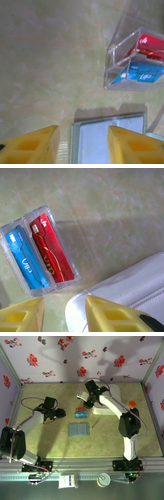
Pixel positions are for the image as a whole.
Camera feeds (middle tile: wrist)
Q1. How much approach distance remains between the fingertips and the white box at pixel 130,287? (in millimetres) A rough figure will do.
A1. 70

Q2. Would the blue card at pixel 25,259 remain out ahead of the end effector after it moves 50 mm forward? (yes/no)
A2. Yes.

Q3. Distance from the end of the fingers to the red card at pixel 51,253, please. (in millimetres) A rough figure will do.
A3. 91

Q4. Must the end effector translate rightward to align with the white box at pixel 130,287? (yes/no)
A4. Yes.

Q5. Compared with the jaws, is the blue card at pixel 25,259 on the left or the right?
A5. left

